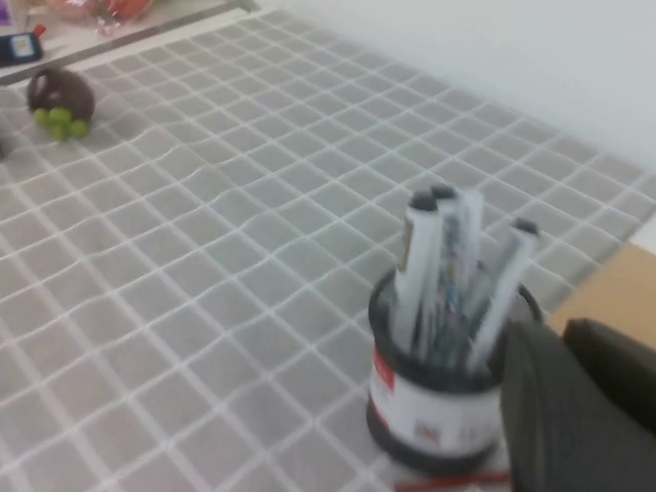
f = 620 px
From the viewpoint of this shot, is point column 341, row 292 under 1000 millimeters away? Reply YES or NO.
YES

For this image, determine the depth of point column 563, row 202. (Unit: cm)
58.1 centimeters

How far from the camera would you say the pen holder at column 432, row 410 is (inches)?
13.1 inches

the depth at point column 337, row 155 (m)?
0.655 meters

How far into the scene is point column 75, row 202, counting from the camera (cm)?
59.3 centimeters

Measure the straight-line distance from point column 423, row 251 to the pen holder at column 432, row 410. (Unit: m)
0.085 meters

